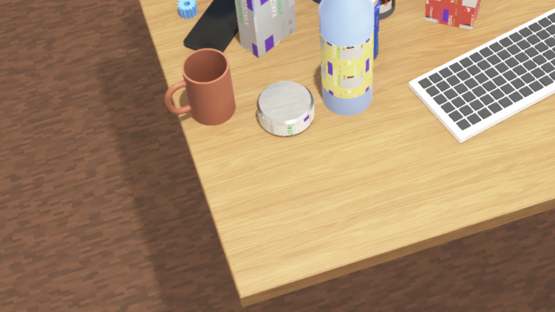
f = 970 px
What's the distance between the can at (285, 108) and the bottle at (346, 39)? Answer: 0.16 m
Give me the depth of the bottle at (346, 39). Answer: 1.32 m
What is the depth value of the can at (285, 108)? Answer: 1.42 m
